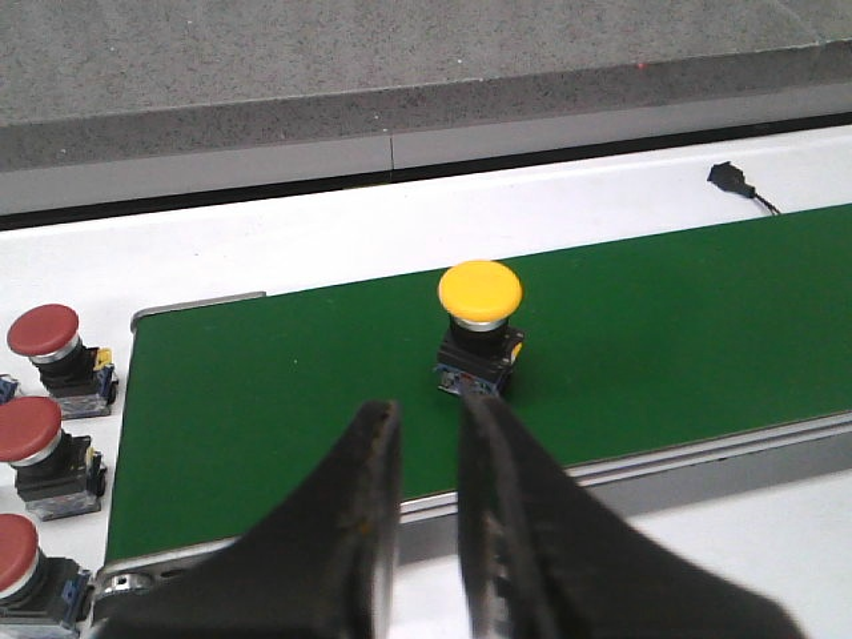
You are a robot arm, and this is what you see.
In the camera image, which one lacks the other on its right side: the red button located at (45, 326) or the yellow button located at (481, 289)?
The yellow button.
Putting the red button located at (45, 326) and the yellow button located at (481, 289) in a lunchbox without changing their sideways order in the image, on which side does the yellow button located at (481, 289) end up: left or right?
Right.
